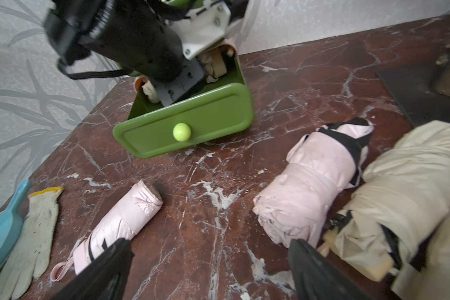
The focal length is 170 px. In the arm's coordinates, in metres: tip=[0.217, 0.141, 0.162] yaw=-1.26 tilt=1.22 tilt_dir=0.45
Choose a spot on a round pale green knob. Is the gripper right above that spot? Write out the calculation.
Round pale green knob: at (181, 132)
Going straight down, the gripper lands at: (257, 282)
Gap right in the image ≈ -0.057 m
Gap up in the image ≈ 0.141 m
Image right, in the arm's axes = (cos(yaw), sin(yaw)) = (cos(-1.26), sin(-1.26)) = (0.306, -0.952)
Image up, in the arm's axes = (-sin(yaw), cos(yaw)) = (0.952, 0.306)
Move = gap right * image right + gap up * image up = -0.057 * (0.306, -0.952) + 0.141 * (0.952, 0.306) = (0.117, 0.097) m
New position = tip + move = (0.217, 0.141) + (0.117, 0.097) = (0.334, 0.238) m
Length of the move = sqrt(0.117^2 + 0.097^2) = 0.152 m
Lined up (within 0.02 m)? 0.152 >= 0.02, so no
